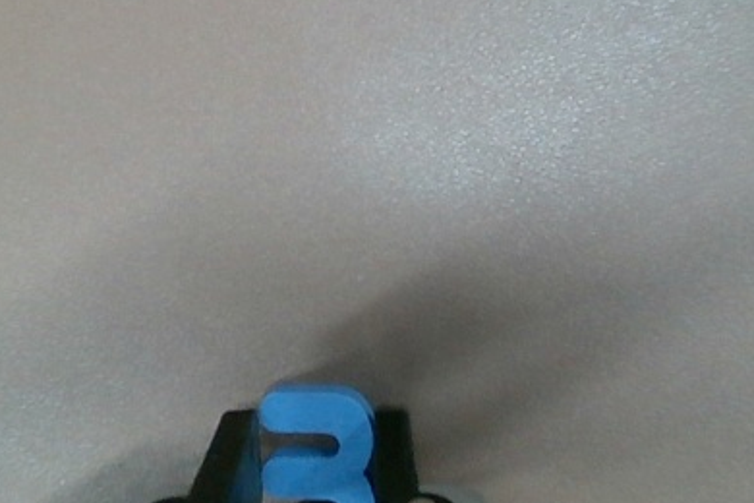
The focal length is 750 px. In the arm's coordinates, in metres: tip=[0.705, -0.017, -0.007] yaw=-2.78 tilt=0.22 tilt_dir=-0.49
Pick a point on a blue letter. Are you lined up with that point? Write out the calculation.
Blue letter: pixel (316, 476)
Going straight down, the gripper lands at: (314, 451)
Offset right in the image ~ 0.004 m
Offset up in the image ~ 0.001 m
Image right, in the arm's axes = (cos(yaw), sin(yaw)) = (cos(-2.78), sin(-2.78)) = (-0.935, -0.354)
Image up, in the arm's axes = (-sin(yaw), cos(yaw)) = (0.354, -0.935)
Move = offset right * image right + offset up * image up = 0.004 * (-0.935, -0.354) + 0.001 * (0.354, -0.935) = (-0.003, -0.002) m
Target = tip + move = (0.705, -0.017) + (-0.003, -0.002) = (0.702, -0.019) m
Distance to move = sqrt((-0.003)**2 + (-0.002)**2) = 0.004 m
Lined up (within 0.02 m)? 0.004 < 0.02, so yes
